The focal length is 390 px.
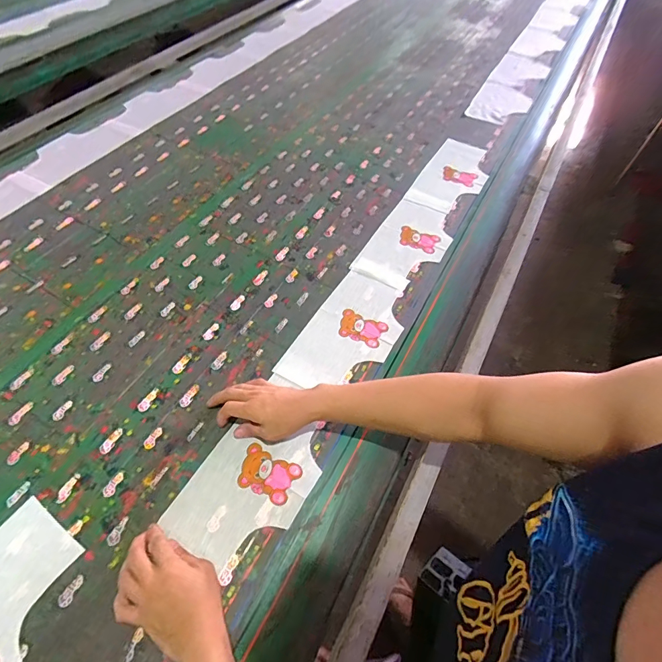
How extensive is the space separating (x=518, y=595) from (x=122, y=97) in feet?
4.582

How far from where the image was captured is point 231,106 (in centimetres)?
110.9

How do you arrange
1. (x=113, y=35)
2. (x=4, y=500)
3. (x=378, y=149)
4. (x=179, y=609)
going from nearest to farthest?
(x=179, y=609) < (x=4, y=500) < (x=378, y=149) < (x=113, y=35)

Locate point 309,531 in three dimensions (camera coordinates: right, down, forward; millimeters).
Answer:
(-29, 267, 521)

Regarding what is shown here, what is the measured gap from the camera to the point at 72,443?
1.890 ft

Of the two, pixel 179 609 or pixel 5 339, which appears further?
pixel 5 339

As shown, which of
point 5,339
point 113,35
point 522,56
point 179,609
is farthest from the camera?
point 113,35

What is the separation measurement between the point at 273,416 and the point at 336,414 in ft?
0.299

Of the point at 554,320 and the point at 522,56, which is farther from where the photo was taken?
the point at 554,320

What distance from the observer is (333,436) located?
0.593 meters

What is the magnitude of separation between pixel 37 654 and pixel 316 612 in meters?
0.318

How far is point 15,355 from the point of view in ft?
2.139

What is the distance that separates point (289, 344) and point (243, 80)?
0.942 metres

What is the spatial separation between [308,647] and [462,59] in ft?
5.381

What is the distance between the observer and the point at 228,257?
0.789 meters

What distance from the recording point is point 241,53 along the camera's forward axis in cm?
129.3

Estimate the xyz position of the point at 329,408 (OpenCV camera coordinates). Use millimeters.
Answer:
(-2, 105, 529)

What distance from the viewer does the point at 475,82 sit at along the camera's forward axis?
48.02 inches

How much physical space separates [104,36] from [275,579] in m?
2.035

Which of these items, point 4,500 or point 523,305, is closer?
point 4,500

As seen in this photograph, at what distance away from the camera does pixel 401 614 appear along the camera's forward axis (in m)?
1.174

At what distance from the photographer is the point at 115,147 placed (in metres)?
0.992

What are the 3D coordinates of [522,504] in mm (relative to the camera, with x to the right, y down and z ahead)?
(659, 594, 1347)
